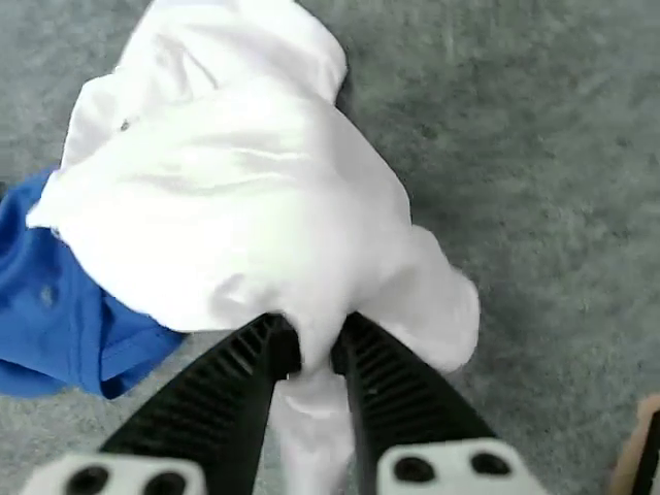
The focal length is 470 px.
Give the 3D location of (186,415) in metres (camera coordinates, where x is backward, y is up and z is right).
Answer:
(-0.088, -0.033, -0.025)

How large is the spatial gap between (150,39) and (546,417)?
0.293 m

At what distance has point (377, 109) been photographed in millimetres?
259

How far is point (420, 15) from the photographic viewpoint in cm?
25.5

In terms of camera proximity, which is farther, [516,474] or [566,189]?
[566,189]

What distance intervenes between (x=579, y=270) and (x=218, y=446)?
0.776 feet

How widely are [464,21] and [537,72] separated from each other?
48 mm

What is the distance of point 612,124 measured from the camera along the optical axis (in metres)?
0.251

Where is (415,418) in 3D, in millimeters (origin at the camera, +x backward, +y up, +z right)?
(-87, -33, 18)

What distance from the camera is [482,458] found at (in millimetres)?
77

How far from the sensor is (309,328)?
0.130 meters

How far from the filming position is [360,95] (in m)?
0.259

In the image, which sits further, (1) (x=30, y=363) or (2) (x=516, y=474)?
(1) (x=30, y=363)

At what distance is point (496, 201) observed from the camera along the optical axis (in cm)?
25.6

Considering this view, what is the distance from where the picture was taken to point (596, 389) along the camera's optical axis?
0.845 ft

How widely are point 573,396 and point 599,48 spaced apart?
7.39 inches
